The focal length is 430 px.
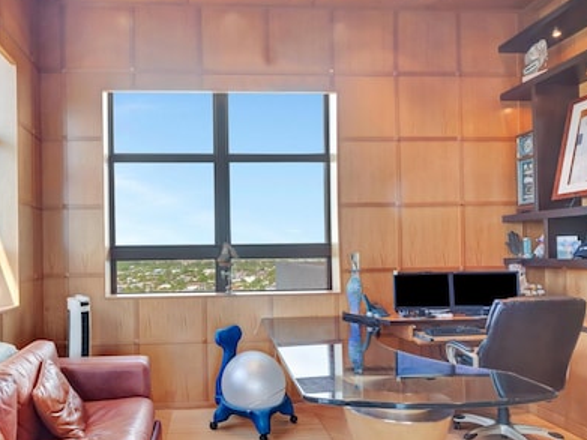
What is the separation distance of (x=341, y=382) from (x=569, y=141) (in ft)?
10.9

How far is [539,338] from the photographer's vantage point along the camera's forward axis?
2902mm

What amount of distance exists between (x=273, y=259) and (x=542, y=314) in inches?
85.6

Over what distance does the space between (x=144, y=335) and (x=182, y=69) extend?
8.07 ft

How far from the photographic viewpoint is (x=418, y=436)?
1.81 meters

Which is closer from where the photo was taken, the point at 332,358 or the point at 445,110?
the point at 332,358

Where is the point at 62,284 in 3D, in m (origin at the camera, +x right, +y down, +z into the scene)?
(-2.10, 0.58, 3.57)

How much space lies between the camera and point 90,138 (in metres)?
3.71

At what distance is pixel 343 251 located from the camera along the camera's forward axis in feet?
13.6

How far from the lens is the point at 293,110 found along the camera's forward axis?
4.37 metres

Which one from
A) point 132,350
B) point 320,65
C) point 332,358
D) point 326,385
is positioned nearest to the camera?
point 326,385

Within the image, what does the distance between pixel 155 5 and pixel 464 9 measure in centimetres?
295

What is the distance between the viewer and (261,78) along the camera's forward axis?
4.08m

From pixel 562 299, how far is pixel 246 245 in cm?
245

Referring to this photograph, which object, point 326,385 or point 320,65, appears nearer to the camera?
point 326,385

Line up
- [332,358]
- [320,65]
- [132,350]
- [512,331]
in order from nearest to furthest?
[332,358] < [512,331] < [132,350] < [320,65]

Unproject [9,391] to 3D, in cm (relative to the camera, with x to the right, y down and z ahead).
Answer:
(-135, 82, 180)

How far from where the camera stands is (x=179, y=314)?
3.71m

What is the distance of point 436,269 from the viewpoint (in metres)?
4.25

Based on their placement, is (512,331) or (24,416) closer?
(24,416)

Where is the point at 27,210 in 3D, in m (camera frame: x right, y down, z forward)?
(-2.21, -0.08, 3.26)

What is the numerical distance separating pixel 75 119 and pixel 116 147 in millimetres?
437

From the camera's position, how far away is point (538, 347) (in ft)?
9.55
